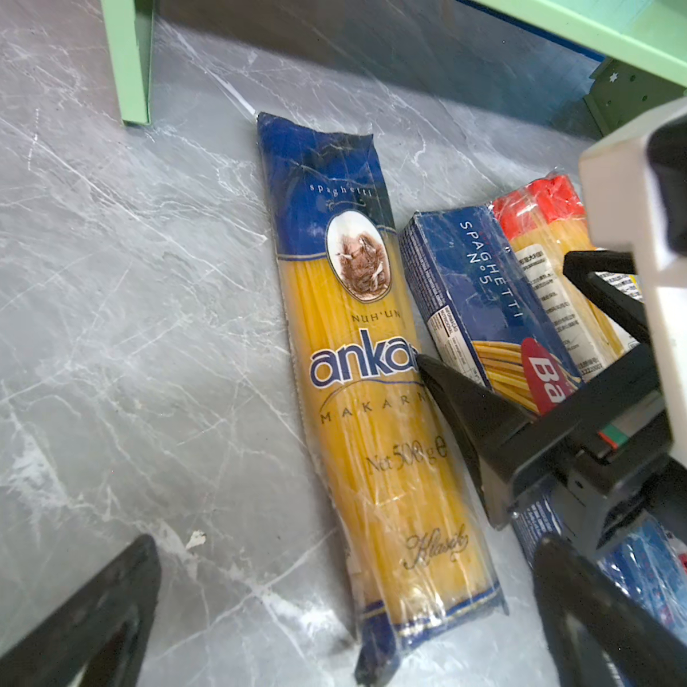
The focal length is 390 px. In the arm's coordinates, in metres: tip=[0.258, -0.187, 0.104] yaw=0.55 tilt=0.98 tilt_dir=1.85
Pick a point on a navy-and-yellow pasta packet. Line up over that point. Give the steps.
Navy-and-yellow pasta packet: pixel (494, 335)
Spot straight below the gripper: (266, 552)
Gap right in the image ≈ 0.112 m
Gap up in the image ≈ 0.101 m
Image right, in the arm's axes = (cos(yaw), sin(yaw)) = (cos(0.55), sin(0.55)) = (0.853, 0.523)
Image up, in the arm's axes = (-sin(yaw), cos(yaw)) = (-0.523, 0.853)
Move = gap right * image right + gap up * image up = 0.112 * (0.853, 0.523) + 0.101 * (-0.523, 0.853) = (0.043, 0.145) m
Goal = tip + move = (0.258, -0.187) + (0.043, 0.145) = (0.301, -0.042) m
Length of the move = sqrt(0.043^2 + 0.145^2) = 0.151 m
Already lined up (within 0.02 m)? 0.151 >= 0.02, so no
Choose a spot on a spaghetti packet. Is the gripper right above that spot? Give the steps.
Spaghetti packet: pixel (425, 583)
Spot straight below the gripper: (266, 552)
Gap right in the image ≈ 0.060 m
Gap up in the image ≈ -0.011 m
Image right, in the arm's axes = (cos(yaw), sin(yaw)) = (cos(0.55), sin(0.55)) = (0.853, 0.523)
Image up, in the arm's axes = (-sin(yaw), cos(yaw)) = (-0.523, 0.853)
Move = gap right * image right + gap up * image up = 0.060 * (0.853, 0.523) + (-0.011) * (-0.523, 0.853) = (0.057, 0.022) m
Goal = tip + move = (0.258, -0.187) + (0.057, 0.022) = (0.315, -0.165) m
Length of the move = sqrt(0.057^2 + 0.022^2) = 0.061 m
Lined up (within 0.02 m)? 0.061 >= 0.02, so no
